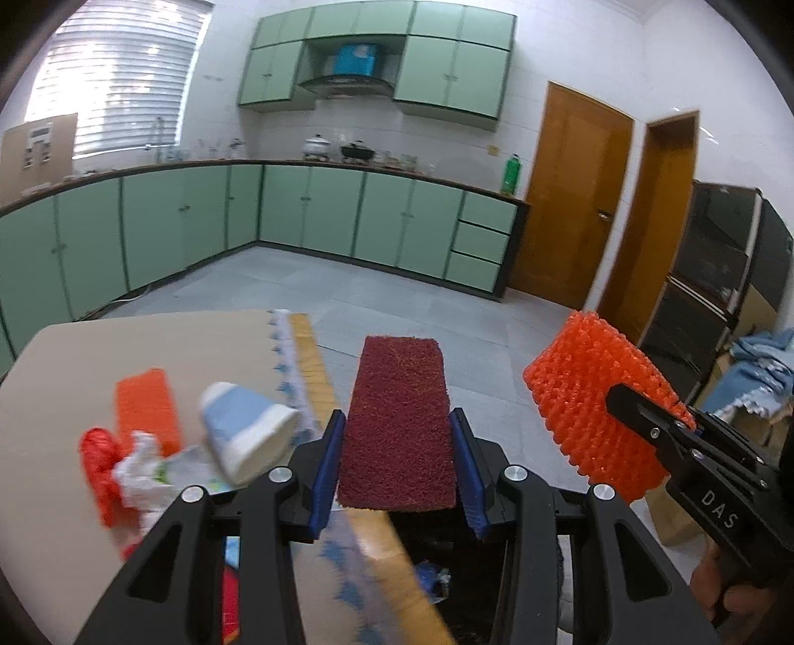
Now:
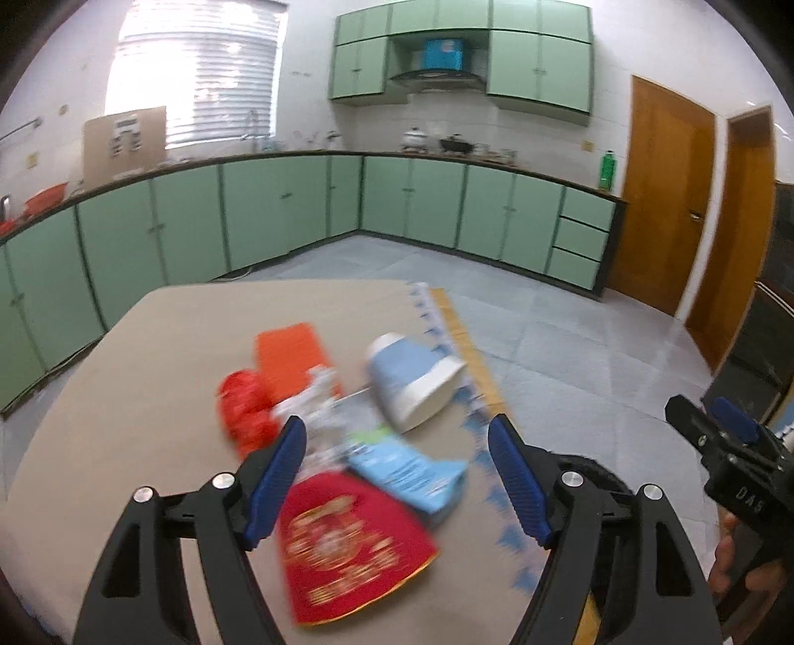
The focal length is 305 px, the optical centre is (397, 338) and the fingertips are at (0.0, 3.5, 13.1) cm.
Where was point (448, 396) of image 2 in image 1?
[284, 443]
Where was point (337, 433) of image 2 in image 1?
[164, 494]
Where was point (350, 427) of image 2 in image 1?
[179, 486]
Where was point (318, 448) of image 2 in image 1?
[146, 510]
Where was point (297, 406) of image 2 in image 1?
[126, 469]
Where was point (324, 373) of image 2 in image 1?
[147, 437]
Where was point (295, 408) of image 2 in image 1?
[125, 471]
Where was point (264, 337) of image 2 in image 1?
[123, 385]
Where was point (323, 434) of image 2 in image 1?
[149, 497]
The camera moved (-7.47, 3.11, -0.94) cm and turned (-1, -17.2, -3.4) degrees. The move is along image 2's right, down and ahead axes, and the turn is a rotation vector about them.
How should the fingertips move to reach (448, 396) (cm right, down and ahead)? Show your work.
Same point in image 1: (284, 443)
Lens distortion: too large to triangulate
Estimated depth ≈ 27.2 cm
Right of the camera ≈ 4.7 cm
Down from the camera ≈ 5.3 cm
From the fingertips = (right, down, depth) - fingertips = (4.7, 5.3, 27.2) - (0.0, 3.5, 13.1) = (4.7, 1.8, 14.1) cm
If I closed now, would that point be between the fingertips? no
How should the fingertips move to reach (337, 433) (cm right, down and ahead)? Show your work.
Same point in image 1: (164, 494)
Lens distortion: too large to triangulate
Estimated depth ≈ 18.7 cm
Right of the camera ≈ -3.9 cm
Down from the camera ≈ 6.1 cm
From the fingertips = (right, down, depth) - fingertips = (-3.9, 6.1, 18.7) - (0.0, 3.5, 13.1) = (-3.9, 2.6, 5.6) cm
If I closed now, would that point be between the fingertips? no
